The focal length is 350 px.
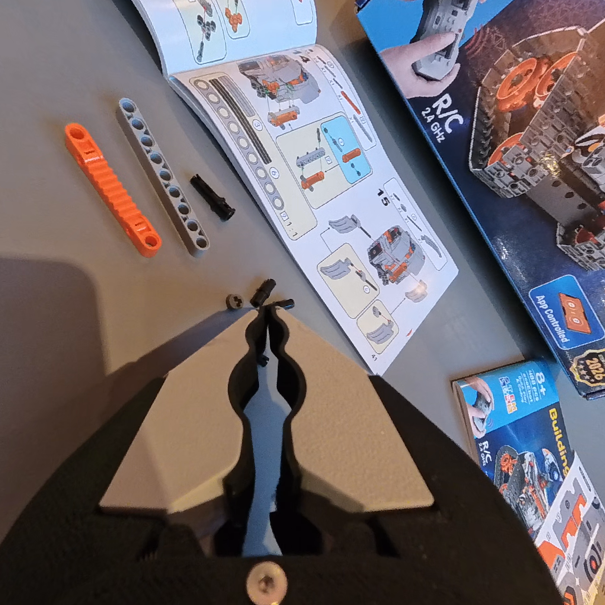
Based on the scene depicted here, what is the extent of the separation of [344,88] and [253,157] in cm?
10.3

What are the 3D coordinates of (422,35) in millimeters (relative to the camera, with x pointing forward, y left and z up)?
(245, -72, 161)

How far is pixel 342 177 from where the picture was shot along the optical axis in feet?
0.738

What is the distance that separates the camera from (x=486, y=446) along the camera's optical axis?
0.736 ft

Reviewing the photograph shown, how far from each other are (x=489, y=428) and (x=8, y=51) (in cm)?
31.0

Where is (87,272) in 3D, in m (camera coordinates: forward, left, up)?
(0.127, 0.082, 0.010)

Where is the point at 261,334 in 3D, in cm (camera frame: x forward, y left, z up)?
(12.6, 1.6, -1.3)

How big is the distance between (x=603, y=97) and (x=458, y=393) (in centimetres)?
18.4

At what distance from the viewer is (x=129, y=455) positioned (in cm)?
6.8

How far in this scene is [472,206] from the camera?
263mm

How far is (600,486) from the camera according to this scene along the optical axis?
0.979 ft

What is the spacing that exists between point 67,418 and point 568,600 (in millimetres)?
322

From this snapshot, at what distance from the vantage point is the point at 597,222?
0.242 m

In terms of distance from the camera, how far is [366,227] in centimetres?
22.7

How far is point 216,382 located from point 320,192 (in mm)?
148

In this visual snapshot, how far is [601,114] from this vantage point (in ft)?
0.747

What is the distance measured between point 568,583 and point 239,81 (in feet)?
1.217

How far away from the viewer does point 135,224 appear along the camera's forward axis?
0.137 meters
